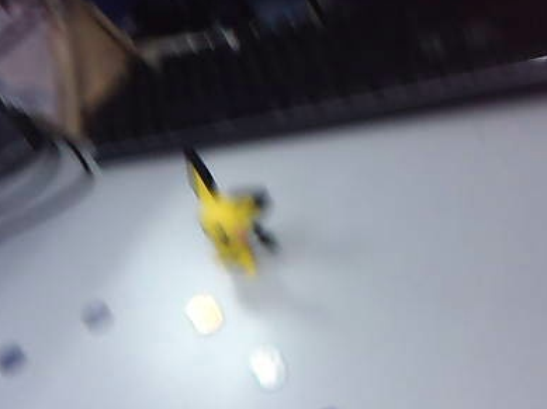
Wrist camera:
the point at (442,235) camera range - 0.39 metres
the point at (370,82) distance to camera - 0.49 metres
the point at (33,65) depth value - 0.62 metres
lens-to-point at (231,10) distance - 0.67 metres
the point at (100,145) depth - 0.57 metres
